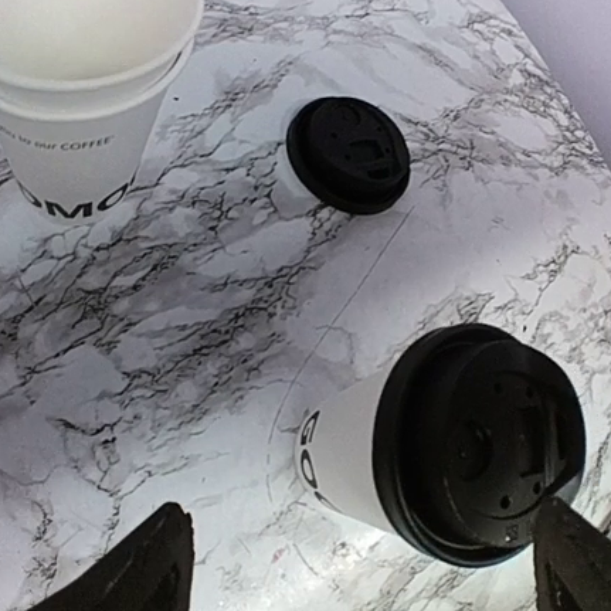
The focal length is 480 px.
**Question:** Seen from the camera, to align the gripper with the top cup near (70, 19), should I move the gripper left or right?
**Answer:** left

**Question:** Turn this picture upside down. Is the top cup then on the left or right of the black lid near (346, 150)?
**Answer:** right

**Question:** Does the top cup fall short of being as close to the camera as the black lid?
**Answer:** no

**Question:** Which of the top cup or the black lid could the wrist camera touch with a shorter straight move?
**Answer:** the top cup

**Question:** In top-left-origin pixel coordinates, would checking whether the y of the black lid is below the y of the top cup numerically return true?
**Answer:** no

